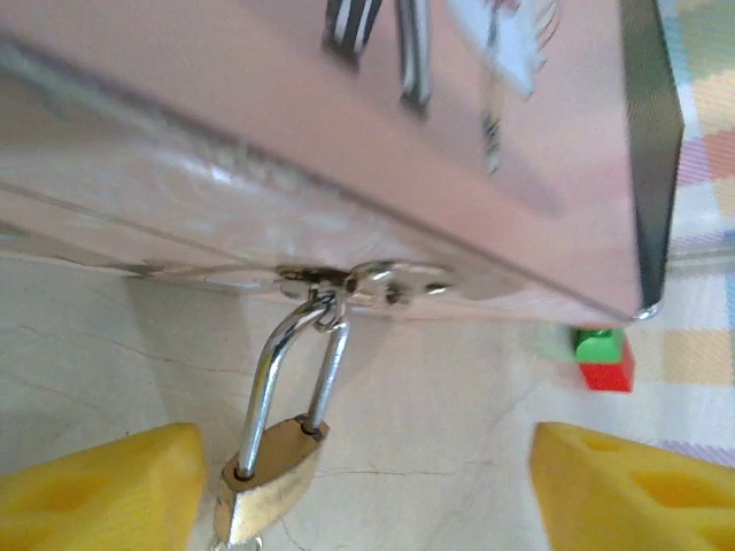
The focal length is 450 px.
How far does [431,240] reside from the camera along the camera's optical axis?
0.063m

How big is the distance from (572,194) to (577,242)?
0.012 meters

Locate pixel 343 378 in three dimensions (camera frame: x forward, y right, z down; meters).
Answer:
(0.165, -0.006, 0.037)

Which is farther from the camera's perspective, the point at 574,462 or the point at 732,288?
the point at 732,288

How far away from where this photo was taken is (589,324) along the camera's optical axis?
0.455ft

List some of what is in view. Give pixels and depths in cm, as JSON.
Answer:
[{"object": "padlock", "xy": [270, 482], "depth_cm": 10.4}]

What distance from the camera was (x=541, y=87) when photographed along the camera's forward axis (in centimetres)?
9.9

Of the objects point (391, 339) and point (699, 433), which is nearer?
point (391, 339)

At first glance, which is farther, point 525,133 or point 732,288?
point 732,288

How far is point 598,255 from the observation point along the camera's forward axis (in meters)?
0.122

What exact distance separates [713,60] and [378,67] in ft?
1.921

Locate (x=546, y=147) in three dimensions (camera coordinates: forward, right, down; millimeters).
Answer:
(98, 40, -28)

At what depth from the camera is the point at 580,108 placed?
120 millimetres

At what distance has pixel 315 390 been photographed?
10.9 cm

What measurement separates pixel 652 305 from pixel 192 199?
11.85 inches

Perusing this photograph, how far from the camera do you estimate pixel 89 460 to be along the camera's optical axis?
0.073 meters

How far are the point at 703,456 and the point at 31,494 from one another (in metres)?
0.780

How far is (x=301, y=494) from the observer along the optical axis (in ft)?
0.390
